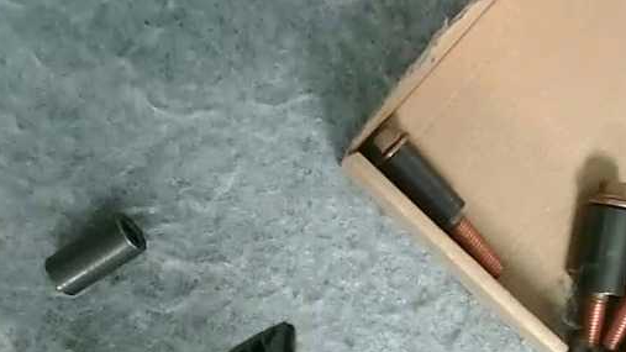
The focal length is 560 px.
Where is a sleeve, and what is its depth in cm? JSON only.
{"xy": [95, 255], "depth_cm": 21.1}
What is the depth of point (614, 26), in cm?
22.4
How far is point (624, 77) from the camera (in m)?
0.226
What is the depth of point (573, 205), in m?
0.229
